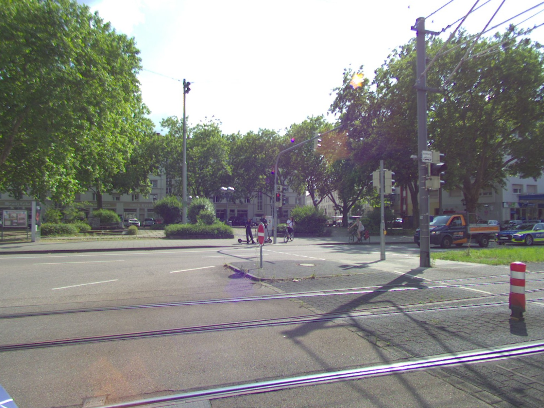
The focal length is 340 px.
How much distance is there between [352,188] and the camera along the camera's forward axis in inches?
1872

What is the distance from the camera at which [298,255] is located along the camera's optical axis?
1467 centimetres

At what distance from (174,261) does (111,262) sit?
2431 mm

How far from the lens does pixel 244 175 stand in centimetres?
6134

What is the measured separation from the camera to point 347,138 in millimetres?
48462

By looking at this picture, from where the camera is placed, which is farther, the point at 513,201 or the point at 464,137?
the point at 513,201

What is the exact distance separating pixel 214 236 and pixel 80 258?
34.4ft

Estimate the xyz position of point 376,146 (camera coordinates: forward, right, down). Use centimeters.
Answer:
(3609, 1078, -584)

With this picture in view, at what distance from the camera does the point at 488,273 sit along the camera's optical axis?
9.41 meters

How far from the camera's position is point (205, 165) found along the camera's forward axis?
49.3 metres

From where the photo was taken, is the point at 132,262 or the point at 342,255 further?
the point at 342,255

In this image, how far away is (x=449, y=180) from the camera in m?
30.2

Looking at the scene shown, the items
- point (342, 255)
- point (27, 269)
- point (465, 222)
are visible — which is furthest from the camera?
point (465, 222)

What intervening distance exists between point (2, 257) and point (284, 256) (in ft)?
43.1

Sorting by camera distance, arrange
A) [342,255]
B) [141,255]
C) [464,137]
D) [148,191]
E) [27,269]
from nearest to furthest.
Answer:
1. [27,269]
2. [342,255]
3. [141,255]
4. [464,137]
5. [148,191]

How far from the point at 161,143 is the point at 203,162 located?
291 inches

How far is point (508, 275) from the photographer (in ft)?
30.3

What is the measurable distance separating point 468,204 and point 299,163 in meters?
28.0

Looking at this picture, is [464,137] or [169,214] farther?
[169,214]

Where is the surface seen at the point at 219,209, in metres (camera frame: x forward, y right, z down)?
(78.23, -12.34, 1.17)

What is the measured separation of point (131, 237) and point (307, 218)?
14288 mm

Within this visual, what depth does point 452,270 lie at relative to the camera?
9.71 metres

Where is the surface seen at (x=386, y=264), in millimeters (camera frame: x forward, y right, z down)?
(11146, 3650, 1879)
